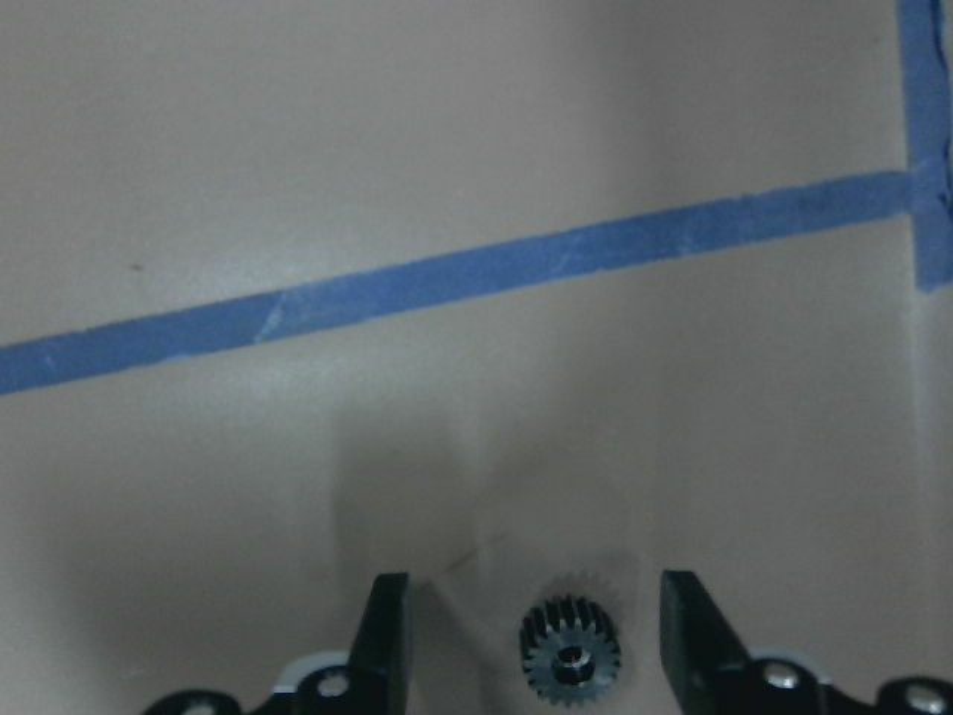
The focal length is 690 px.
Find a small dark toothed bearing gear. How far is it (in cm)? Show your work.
Position in the image: (571, 654)
Edge pixels: (523, 661), (616, 640)
Apparent size = √((616 − 523)² + (661 − 640)²) = 95 px
True size ≈ 2.1 cm
Depth = focal length × true size / apparent size = 690 × 2.1 / 95 = 15.3 cm
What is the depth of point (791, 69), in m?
0.137
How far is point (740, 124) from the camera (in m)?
0.139
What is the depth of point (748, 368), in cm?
14.9
